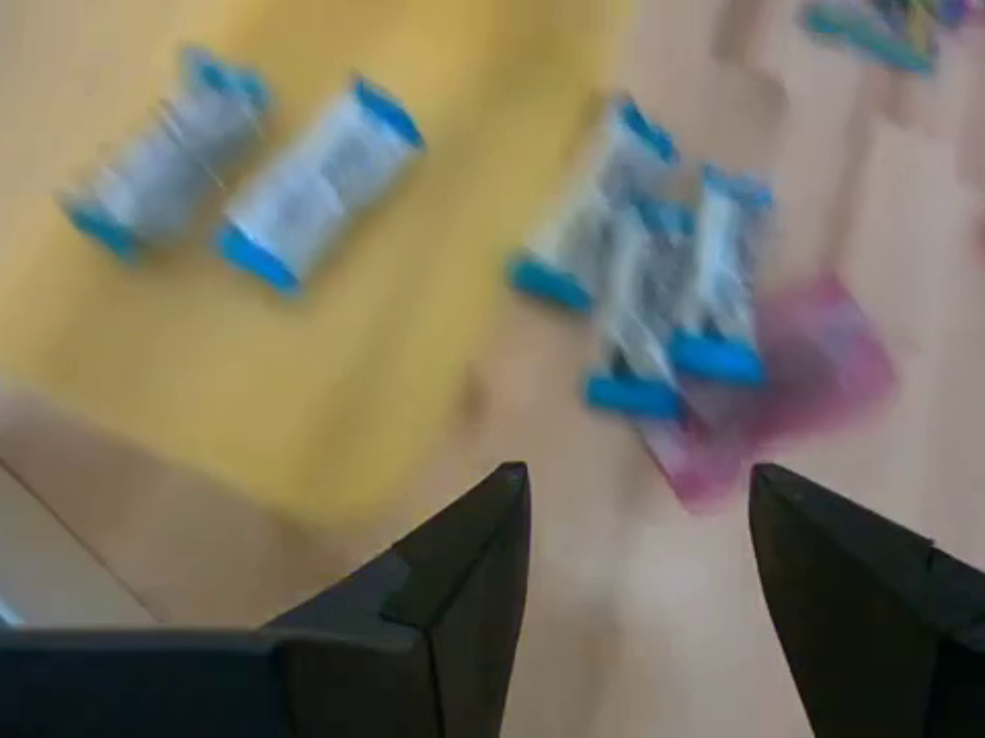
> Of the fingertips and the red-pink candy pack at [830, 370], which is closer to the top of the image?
the red-pink candy pack at [830, 370]
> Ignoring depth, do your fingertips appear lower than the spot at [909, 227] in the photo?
yep
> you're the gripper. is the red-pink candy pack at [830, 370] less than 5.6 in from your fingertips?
nope
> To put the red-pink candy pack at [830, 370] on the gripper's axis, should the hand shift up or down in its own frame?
down
